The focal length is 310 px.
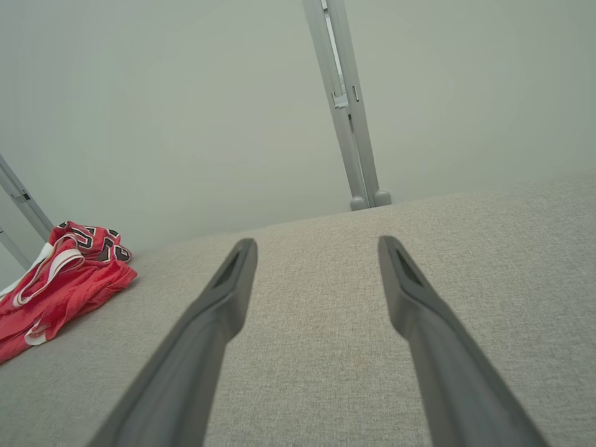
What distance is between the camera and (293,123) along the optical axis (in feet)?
2.05

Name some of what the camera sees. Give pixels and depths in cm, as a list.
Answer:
- garment [45,292]: 43.4 cm

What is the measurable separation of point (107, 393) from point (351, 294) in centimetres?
24.7

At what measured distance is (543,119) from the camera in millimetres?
528

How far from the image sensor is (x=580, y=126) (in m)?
0.52

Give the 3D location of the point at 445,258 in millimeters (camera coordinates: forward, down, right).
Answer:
(304, 35, 149)

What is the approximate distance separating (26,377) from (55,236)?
0.727ft

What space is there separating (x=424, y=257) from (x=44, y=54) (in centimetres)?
86.9

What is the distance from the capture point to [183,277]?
42.8cm

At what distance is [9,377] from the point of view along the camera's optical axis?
360 mm

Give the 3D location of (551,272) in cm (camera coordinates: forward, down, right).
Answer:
(25.3, 4.2, 21.8)

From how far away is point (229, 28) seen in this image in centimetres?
56.5

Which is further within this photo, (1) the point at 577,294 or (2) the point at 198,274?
(2) the point at 198,274

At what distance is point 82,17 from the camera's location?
602 mm

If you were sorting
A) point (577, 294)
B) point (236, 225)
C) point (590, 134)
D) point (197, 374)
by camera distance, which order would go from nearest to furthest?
1. point (197, 374)
2. point (577, 294)
3. point (590, 134)
4. point (236, 225)

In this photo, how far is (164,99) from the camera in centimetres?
65.8

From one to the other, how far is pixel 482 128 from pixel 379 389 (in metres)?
0.54

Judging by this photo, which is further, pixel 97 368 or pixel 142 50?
pixel 142 50
